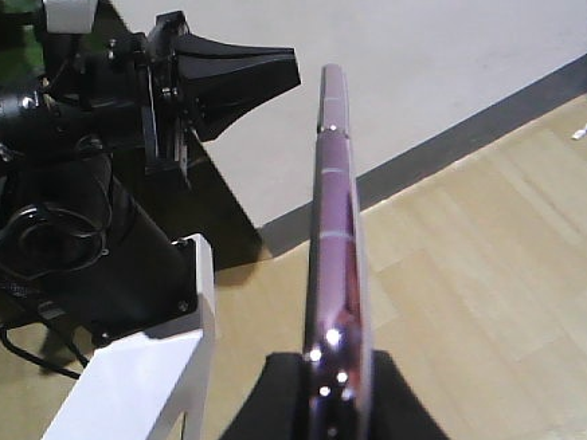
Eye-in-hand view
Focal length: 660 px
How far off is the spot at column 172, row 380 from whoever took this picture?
Depth: 0.482 metres.
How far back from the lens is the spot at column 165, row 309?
Depth: 0.515 metres.
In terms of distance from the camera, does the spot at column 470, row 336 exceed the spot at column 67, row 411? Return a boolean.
true
